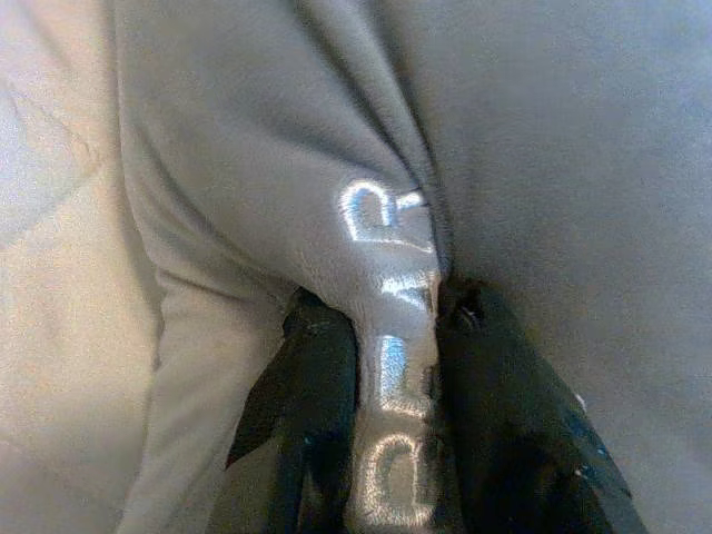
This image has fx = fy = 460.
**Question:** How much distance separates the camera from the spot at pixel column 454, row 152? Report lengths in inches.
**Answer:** 3.5 inches.

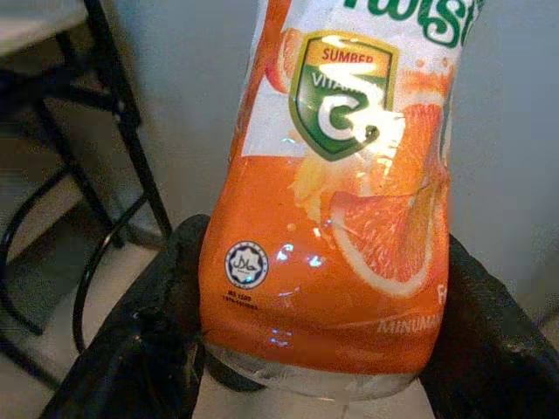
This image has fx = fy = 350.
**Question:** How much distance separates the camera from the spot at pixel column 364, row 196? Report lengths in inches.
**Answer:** 2.4 inches.

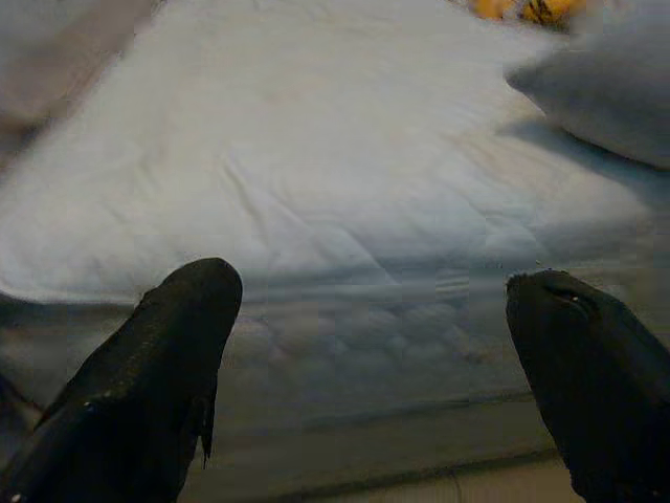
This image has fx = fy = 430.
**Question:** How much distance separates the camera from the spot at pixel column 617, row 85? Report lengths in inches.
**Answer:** 16.3 inches.

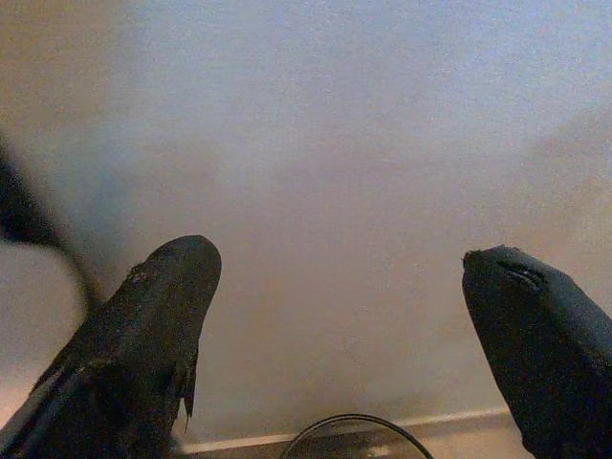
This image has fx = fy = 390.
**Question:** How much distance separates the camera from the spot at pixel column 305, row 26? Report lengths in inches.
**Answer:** 8.9 inches.

